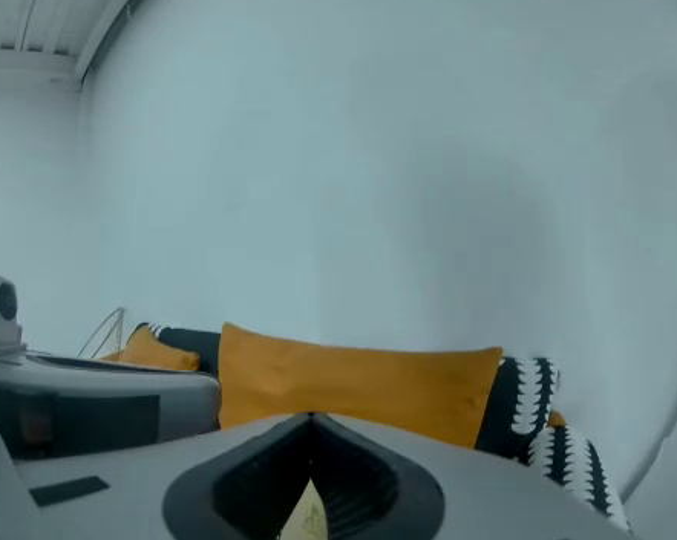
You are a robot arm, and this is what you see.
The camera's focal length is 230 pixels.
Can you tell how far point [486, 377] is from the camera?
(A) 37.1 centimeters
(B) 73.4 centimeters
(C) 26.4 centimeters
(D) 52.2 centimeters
C
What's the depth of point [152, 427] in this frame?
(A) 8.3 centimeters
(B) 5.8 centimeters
B
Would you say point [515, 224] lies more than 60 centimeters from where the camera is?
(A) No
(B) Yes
A
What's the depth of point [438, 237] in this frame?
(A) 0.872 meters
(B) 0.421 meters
B
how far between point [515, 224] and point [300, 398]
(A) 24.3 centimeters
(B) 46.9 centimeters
B
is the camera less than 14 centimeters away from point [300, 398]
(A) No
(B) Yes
A
